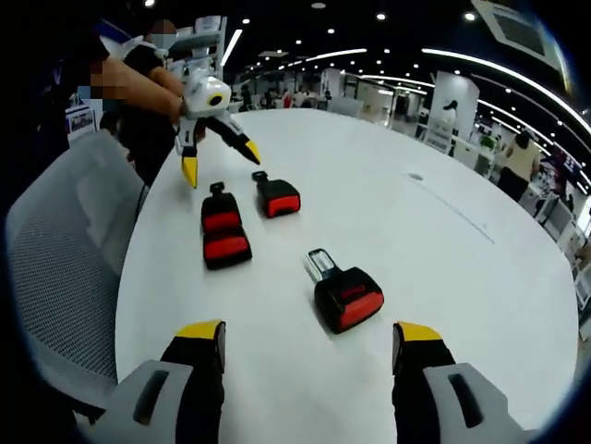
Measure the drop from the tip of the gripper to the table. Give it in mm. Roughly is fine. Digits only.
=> 35
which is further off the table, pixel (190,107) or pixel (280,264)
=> pixel (190,107)
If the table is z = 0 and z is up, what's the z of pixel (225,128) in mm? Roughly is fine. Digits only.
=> 102
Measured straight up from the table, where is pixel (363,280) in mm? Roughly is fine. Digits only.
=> 29
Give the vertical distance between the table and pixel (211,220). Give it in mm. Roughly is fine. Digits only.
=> 27
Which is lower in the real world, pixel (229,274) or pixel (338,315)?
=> pixel (229,274)
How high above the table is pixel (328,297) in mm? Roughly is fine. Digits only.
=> 27
